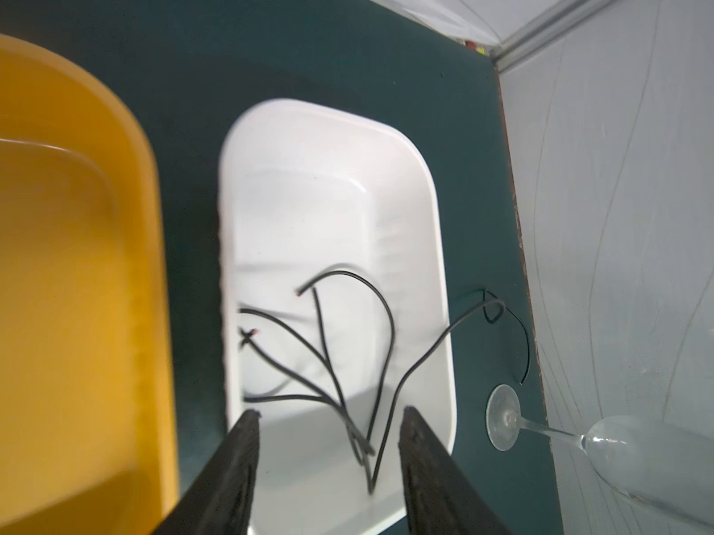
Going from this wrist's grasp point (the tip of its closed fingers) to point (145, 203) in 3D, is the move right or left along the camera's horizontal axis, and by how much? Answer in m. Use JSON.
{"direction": "left", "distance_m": 0.084}

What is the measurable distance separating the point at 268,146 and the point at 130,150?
0.09 meters

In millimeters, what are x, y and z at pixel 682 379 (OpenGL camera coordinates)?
(366, -118, -385)

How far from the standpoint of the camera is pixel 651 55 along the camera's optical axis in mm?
374

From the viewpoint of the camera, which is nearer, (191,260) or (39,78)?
(39,78)

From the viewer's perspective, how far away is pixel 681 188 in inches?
14.52

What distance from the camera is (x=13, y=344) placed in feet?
0.45

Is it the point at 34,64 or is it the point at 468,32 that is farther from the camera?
the point at 468,32

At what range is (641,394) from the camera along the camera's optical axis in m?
0.41

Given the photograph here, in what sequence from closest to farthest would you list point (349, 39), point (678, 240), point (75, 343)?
1. point (75, 343)
2. point (349, 39)
3. point (678, 240)

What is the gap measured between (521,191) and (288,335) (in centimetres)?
44.4

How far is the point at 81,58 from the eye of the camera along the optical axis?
161 millimetres

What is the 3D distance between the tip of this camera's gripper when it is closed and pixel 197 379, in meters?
0.13

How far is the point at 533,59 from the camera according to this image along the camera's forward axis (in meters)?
0.46

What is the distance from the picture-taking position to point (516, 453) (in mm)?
394

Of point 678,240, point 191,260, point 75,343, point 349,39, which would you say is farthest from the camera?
point 678,240

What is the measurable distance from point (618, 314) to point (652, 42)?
30.1 cm

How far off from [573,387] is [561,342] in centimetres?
6.0

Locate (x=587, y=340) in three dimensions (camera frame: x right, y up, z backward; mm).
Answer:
(313, -93, -452)

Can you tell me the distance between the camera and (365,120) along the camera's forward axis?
0.21 metres

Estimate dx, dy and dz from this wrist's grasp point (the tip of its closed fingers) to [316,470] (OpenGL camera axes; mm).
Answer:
(-21, -93, -130)

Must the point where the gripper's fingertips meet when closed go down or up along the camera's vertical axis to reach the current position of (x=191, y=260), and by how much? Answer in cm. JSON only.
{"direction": "up", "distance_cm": 5.2}

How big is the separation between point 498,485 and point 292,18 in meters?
0.50

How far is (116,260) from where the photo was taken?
0.16m

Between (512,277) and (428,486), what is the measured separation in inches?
15.62

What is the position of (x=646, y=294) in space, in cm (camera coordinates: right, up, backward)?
(34.5, -3.0, -40.0)

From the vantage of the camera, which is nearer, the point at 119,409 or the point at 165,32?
the point at 119,409
